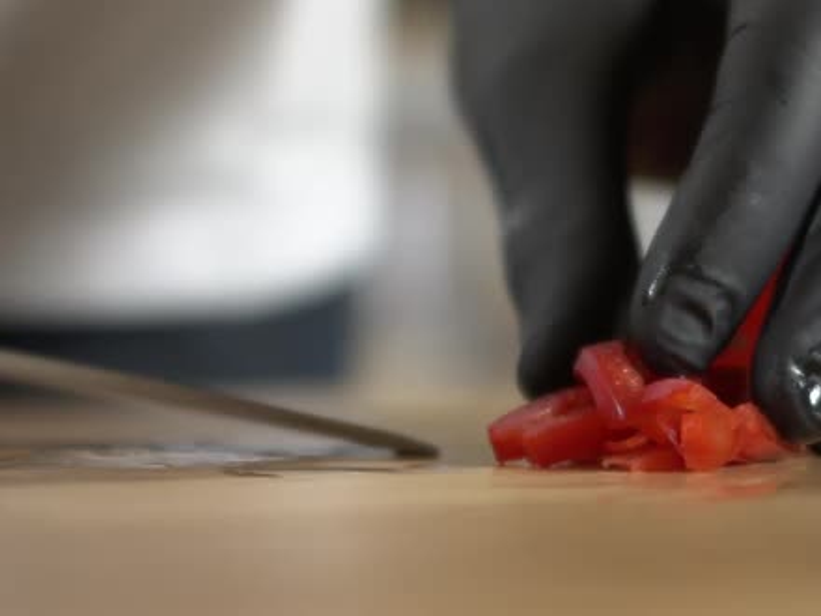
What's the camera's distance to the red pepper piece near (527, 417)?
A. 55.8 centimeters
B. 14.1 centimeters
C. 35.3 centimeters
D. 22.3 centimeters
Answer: C. 35.3 centimeters
